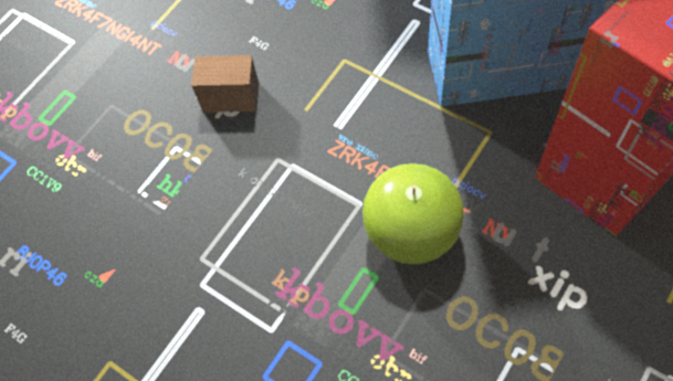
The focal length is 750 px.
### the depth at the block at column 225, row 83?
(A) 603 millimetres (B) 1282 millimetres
A

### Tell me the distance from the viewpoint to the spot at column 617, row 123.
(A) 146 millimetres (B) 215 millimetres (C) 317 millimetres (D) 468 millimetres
D

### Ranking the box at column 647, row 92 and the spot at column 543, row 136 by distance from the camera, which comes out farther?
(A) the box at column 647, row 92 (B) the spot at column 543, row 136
B

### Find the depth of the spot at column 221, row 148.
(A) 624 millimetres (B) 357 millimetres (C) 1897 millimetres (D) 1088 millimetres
A

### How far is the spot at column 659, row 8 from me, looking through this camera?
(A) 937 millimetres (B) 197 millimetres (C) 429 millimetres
C

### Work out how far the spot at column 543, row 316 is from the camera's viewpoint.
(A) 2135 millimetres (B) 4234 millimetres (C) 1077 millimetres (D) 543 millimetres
D

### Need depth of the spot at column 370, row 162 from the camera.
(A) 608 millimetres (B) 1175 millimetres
A

